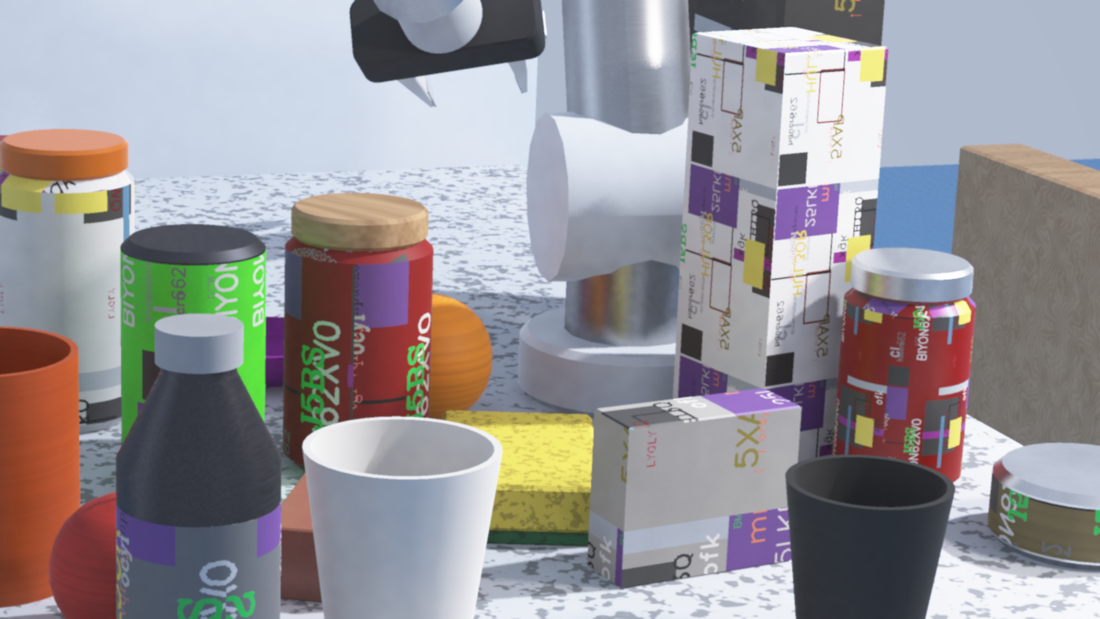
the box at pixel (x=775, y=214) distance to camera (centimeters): 112.5
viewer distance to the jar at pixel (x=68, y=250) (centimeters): 114.9
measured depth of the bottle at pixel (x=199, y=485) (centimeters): 78.5
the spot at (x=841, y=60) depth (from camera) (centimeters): 112.5
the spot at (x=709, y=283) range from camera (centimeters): 117.4
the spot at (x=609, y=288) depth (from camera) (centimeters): 124.1
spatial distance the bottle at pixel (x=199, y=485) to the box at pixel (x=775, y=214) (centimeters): 42.1
